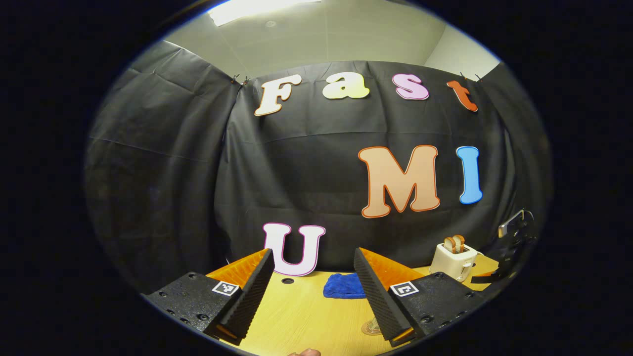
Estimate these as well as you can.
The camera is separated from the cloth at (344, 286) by 17.9 inches.
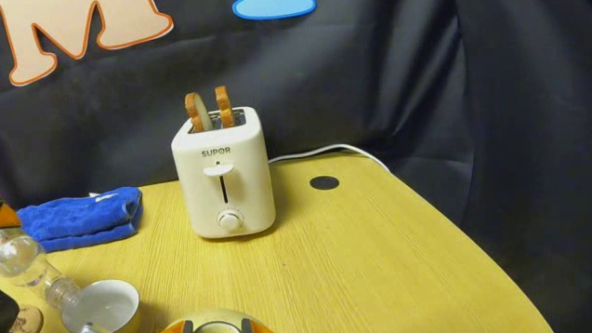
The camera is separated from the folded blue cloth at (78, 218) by 17.6 inches.
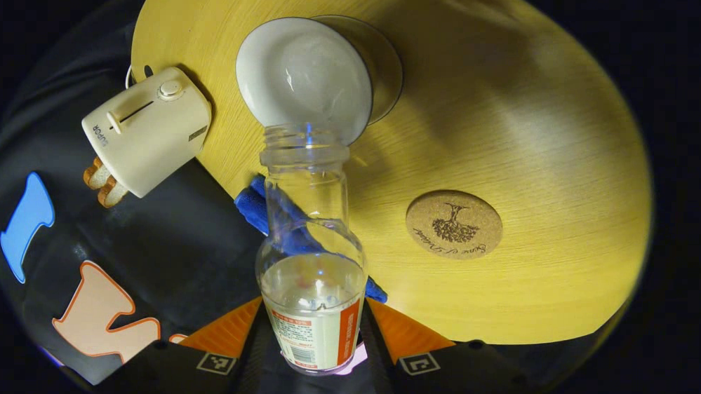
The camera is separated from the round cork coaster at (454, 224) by 7.5 inches.
